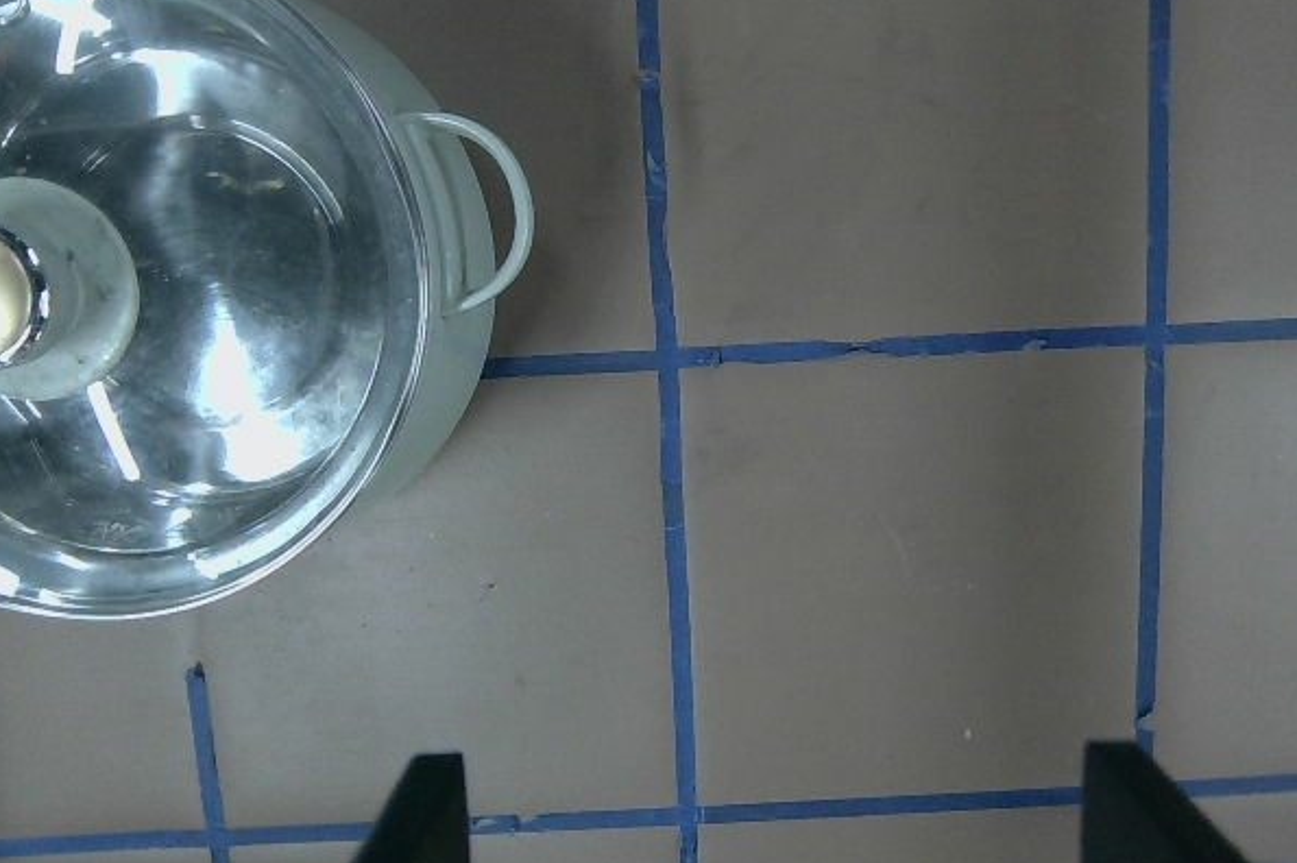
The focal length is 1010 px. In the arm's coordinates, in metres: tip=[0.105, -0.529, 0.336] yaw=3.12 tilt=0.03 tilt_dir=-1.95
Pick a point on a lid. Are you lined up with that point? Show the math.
Lid: at (212, 273)
Going straight down, the gripper lands at: (713, 460)
Error right in the picture ≈ -0.216 m
Error up in the picture ≈ 0.094 m
Picture right, in the arm's axes = (cos(yaw), sin(yaw)) = (cos(3.12), sin(3.12)) = (-1.000, 0.022)
Picture up, in the arm's axes = (-sin(yaw), cos(yaw)) = (-0.022, -1.000)
Move = error right × picture right + error up × picture up = -0.216 × (-1.000, 0.022) + 0.094 × (-0.022, -1.000) = (0.214, -0.099) m
New position = tip + move = (0.105, -0.529) + (0.214, -0.099) = (0.319, -0.628) m
Distance to move = √(0.214² + (-0.099)²) = 0.236 m
Lined up (within 0.02 m)? 0.236 ≥ 0.02, so no
